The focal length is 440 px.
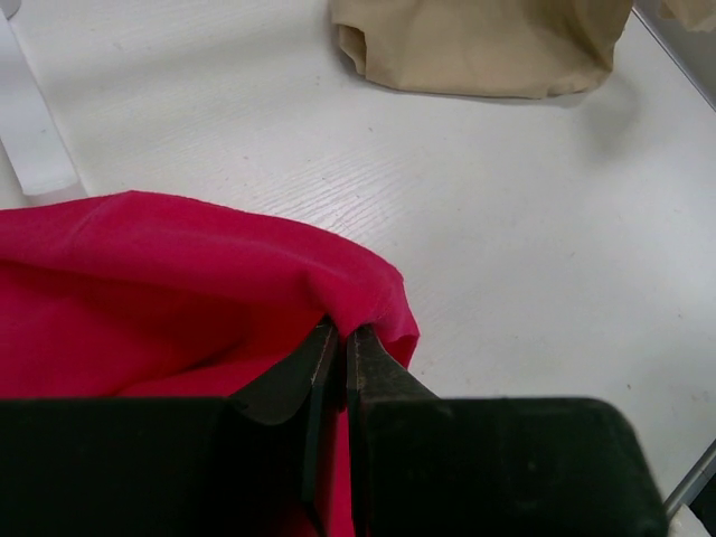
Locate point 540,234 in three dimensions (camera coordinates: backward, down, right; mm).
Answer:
(-355, -33, 146)

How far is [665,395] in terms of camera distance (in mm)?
339

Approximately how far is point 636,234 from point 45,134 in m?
0.450

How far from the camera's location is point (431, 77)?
14.37 inches

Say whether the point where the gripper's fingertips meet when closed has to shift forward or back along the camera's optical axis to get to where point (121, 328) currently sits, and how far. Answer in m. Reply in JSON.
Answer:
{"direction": "forward", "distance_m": 0.063}

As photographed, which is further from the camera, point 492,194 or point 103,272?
point 492,194

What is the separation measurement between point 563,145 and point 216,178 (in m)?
0.299

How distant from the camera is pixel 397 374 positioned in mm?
91

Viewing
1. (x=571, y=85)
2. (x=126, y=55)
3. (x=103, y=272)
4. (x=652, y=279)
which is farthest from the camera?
(x=571, y=85)

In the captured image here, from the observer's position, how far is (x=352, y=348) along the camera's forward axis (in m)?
0.109

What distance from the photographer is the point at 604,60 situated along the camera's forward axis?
1.358ft

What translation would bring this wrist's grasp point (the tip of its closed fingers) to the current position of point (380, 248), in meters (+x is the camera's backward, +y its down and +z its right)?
(-0.165, -0.035, 0.020)

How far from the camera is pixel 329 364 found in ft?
0.328

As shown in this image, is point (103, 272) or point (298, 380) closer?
point (298, 380)

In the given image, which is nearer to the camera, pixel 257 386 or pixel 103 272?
pixel 257 386

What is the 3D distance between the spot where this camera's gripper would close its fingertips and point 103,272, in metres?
0.111

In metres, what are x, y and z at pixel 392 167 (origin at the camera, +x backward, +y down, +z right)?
(-0.338, -0.083, 0.024)

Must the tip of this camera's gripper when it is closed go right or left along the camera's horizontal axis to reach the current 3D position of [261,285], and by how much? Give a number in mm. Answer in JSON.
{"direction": "left", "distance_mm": 31}

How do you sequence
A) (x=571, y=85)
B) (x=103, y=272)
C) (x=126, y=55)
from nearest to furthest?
(x=103, y=272), (x=126, y=55), (x=571, y=85)

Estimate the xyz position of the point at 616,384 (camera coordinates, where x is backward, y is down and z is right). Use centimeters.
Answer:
(-33.1, 8.3, 19.5)

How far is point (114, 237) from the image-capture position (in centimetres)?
17.7

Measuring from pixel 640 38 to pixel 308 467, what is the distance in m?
0.579

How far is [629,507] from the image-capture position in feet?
0.095

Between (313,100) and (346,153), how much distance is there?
2.02 inches

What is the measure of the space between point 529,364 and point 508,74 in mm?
251

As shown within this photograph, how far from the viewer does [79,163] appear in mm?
279

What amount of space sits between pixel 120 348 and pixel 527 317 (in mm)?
269
